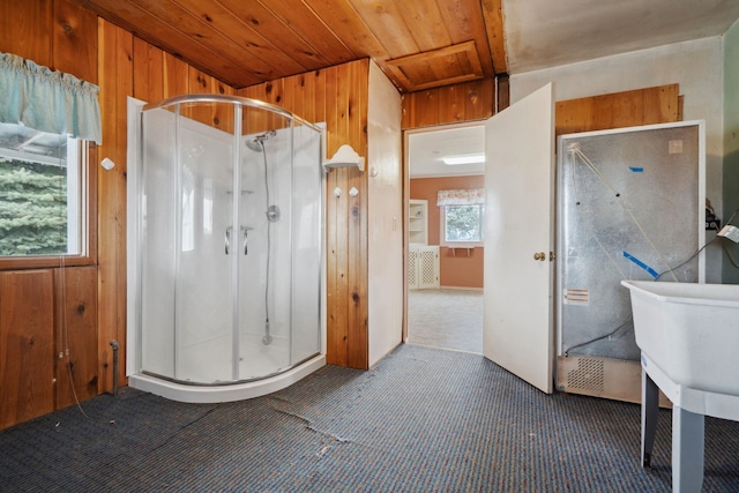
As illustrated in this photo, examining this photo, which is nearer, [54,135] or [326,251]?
[54,135]

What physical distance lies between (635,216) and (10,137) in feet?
11.3

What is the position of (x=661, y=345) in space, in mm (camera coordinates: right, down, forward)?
(1007, 343, 1171)

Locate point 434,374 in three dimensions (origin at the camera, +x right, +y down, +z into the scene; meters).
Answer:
(0.48, 0.93, 2.47)

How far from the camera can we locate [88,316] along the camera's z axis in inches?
79.2

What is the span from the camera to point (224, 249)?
7.43ft

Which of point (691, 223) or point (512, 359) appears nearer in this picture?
point (691, 223)

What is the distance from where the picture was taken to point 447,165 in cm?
600

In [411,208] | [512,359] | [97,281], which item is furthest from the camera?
[411,208]

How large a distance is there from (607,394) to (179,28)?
3511 millimetres

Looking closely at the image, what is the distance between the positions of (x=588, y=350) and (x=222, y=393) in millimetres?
2243

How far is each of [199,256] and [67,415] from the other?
3.55 ft

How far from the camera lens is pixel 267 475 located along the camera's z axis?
4.56 ft

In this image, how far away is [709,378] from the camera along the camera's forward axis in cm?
105

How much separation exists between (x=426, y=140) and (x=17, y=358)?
422 cm

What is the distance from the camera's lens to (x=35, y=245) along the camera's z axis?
5.95 ft

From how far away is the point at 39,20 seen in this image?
1.79 metres

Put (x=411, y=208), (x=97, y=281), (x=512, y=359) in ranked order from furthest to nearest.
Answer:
1. (x=411, y=208)
2. (x=512, y=359)
3. (x=97, y=281)

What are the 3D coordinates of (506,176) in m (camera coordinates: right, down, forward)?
(1.01, -0.52, 2.51)

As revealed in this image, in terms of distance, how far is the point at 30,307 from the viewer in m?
1.78

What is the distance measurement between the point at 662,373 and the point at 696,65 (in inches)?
88.6

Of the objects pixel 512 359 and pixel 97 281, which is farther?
pixel 512 359

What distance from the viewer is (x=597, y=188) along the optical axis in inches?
82.1
